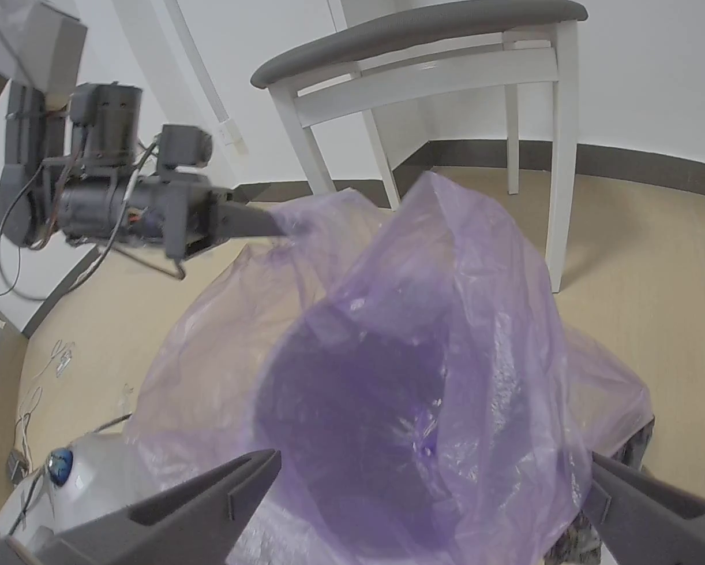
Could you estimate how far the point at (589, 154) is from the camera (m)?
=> 0.620 meters
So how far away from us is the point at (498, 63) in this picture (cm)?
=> 26.0 centimeters
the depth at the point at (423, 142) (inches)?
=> 35.4 inches
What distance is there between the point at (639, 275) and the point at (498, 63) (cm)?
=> 45.2 centimeters
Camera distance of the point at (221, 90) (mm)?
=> 962 millimeters
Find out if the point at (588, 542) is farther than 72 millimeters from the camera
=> Yes
